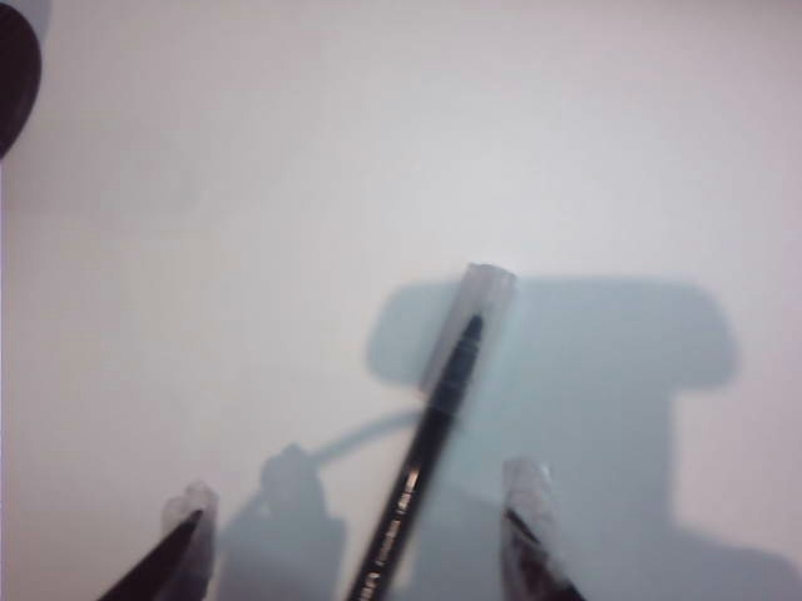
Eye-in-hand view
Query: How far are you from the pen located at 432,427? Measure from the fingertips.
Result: 0.044 meters
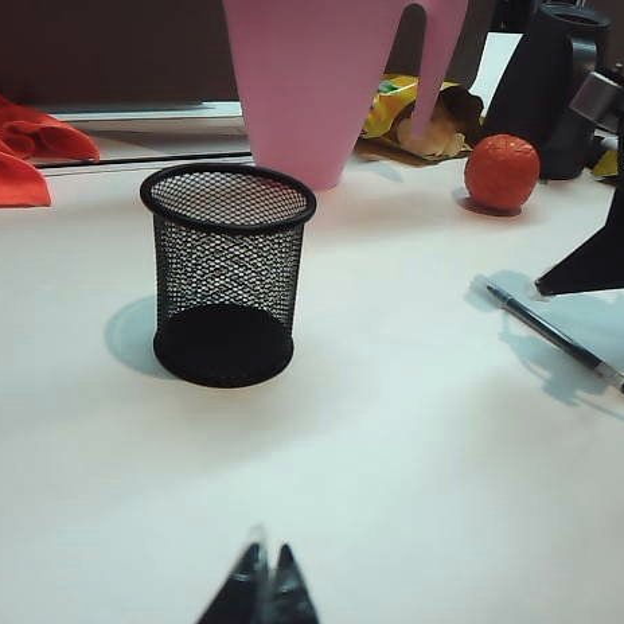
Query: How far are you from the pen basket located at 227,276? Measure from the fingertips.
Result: 0.224 meters
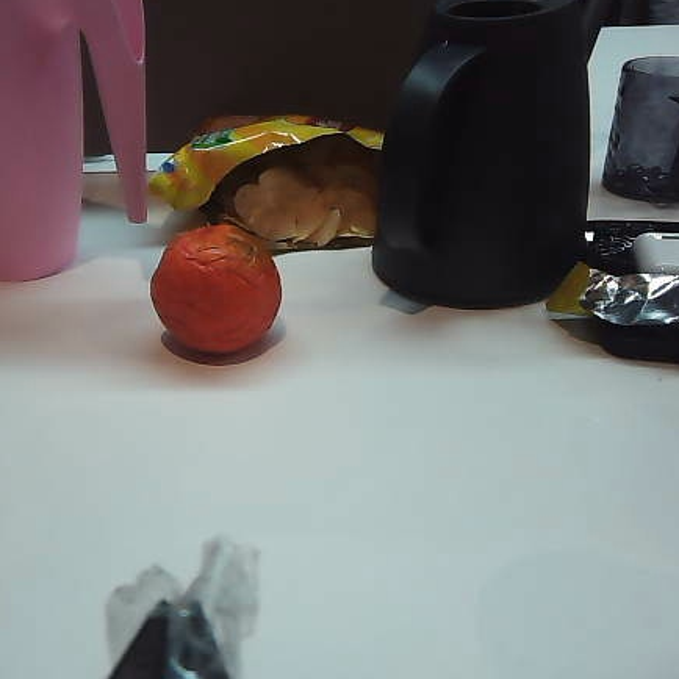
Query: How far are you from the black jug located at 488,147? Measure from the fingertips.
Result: 0.363 meters
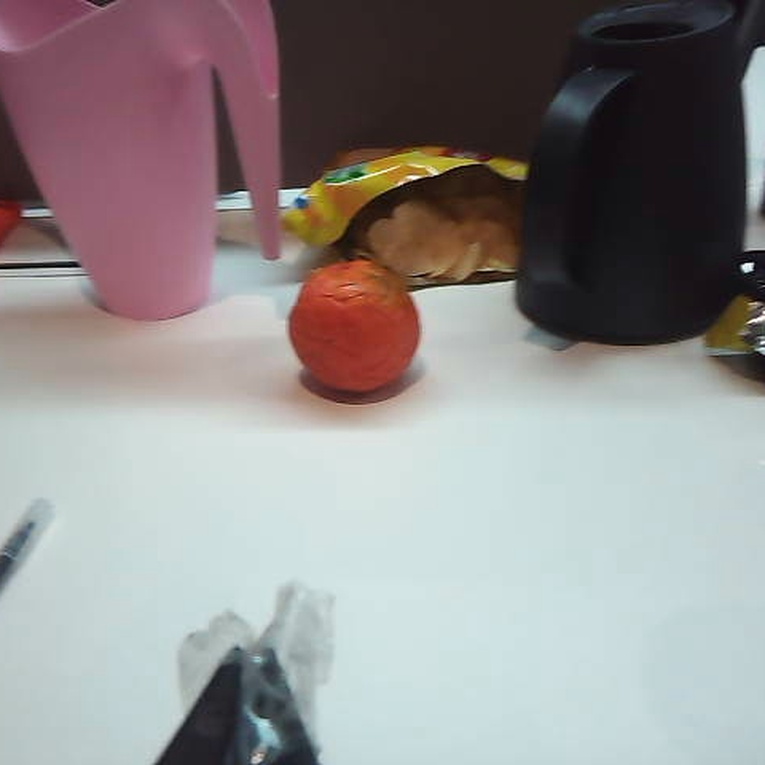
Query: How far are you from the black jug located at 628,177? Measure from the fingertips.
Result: 0.366 meters
